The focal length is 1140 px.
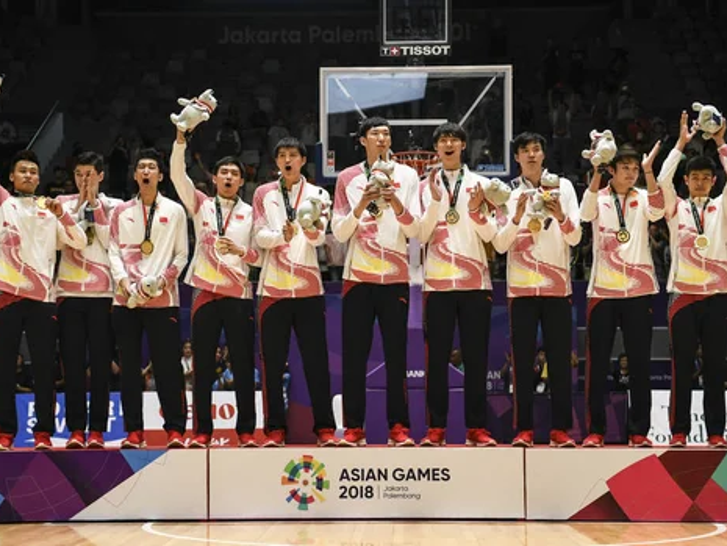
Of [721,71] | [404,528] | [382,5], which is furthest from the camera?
[721,71]

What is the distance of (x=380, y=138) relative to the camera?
7.26 meters

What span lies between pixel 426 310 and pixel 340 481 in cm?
120

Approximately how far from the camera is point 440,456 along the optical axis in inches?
281

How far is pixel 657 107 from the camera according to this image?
56.5ft

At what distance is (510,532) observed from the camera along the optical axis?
667cm

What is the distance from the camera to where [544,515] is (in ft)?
23.5

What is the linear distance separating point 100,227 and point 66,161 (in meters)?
8.88

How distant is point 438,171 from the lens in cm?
727

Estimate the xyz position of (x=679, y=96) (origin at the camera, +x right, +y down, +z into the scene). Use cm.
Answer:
(486, -272, 1750)

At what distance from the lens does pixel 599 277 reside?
24.2 ft

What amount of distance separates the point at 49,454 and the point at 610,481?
3.51m

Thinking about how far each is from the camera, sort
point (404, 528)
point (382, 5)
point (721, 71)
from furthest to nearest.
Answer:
point (721, 71)
point (382, 5)
point (404, 528)

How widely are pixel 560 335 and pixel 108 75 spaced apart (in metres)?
12.7

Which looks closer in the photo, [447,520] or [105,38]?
[447,520]

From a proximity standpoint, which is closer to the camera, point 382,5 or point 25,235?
point 25,235

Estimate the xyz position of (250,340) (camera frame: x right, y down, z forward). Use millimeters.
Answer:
(-727, 434, 7369)

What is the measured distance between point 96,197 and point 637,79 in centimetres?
1225

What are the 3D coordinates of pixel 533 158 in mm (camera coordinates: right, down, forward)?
(1106, -741, 7394)

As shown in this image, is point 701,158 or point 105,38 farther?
point 105,38

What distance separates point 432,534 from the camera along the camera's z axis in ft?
21.7

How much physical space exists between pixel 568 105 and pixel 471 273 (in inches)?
390

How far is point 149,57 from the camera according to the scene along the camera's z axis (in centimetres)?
1878
